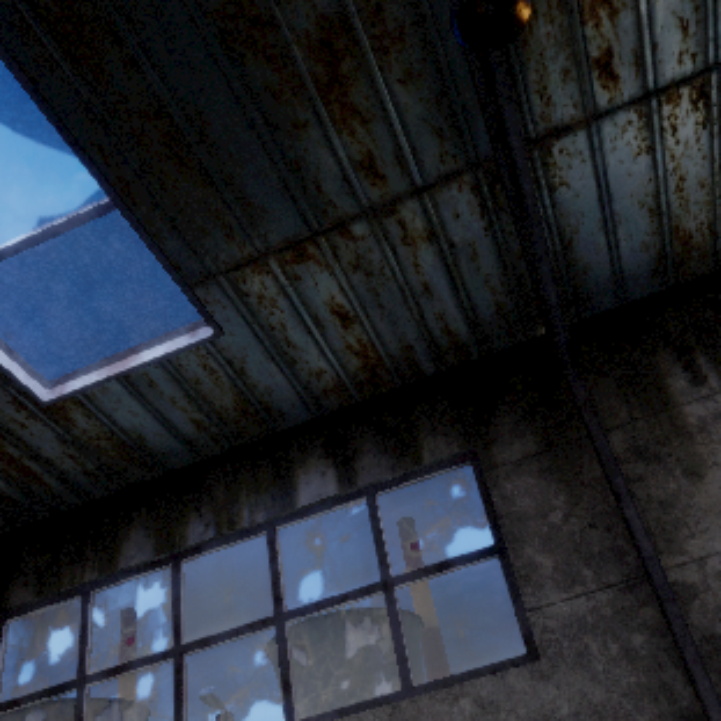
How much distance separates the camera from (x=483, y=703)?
571 centimetres

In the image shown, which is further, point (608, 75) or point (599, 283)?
point (599, 283)

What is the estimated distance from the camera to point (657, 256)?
7.03m

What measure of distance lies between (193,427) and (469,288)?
324 centimetres

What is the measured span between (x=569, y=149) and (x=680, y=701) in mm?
4374

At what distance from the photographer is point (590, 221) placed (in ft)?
21.9

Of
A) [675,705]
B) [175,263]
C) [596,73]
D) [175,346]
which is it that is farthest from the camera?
[175,346]

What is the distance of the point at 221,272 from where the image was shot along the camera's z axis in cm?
658

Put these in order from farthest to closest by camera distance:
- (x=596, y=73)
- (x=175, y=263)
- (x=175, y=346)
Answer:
(x=175, y=346), (x=175, y=263), (x=596, y=73)

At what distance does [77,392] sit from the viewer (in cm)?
730

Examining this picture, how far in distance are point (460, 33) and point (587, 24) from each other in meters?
1.98

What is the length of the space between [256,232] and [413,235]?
1352 millimetres

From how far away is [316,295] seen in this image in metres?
6.88

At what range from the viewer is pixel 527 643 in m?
5.92

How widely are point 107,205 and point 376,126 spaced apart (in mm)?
2220

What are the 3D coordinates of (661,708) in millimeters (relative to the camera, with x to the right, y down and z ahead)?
(2237, 2587, 5237)

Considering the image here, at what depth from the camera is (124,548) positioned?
796 cm

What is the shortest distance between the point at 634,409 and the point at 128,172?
4.74 metres

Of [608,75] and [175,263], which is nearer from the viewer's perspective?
[608,75]

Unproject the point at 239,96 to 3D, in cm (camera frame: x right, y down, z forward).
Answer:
(-86, -188, 555)

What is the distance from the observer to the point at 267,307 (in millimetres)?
6904

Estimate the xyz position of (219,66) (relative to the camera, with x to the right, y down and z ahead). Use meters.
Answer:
(-0.98, -2.03, 5.39)

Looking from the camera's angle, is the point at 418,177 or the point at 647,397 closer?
the point at 418,177
